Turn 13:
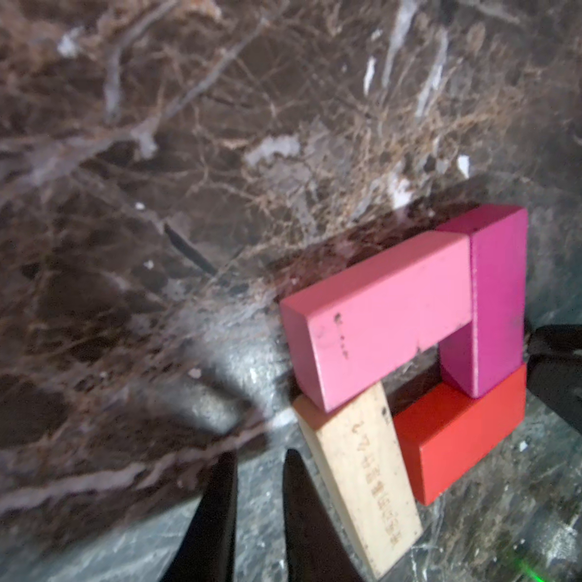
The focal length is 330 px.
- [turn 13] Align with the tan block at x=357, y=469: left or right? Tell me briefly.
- My answer: right.
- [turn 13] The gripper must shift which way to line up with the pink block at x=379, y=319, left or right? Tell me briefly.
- That's right.
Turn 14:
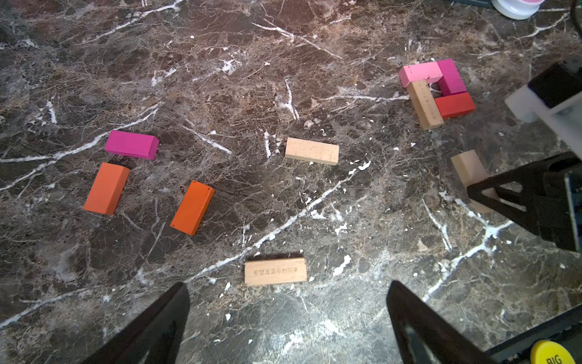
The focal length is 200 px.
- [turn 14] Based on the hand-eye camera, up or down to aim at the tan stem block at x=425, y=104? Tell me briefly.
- Needs to go up.
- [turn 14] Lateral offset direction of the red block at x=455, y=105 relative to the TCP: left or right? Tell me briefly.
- Looks like right.
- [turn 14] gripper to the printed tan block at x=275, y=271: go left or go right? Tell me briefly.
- Going by the photo, left.
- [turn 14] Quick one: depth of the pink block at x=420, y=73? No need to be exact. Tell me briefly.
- Maybe 33 centimetres.
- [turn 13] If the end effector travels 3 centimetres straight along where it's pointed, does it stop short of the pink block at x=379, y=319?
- No
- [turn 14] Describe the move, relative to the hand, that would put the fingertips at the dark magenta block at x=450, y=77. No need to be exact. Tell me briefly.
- Looks like 27 centimetres to the right, 7 centimetres up and 30 centimetres forward.
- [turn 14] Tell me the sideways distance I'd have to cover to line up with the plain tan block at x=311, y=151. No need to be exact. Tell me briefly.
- 4 centimetres to the right, roughly.
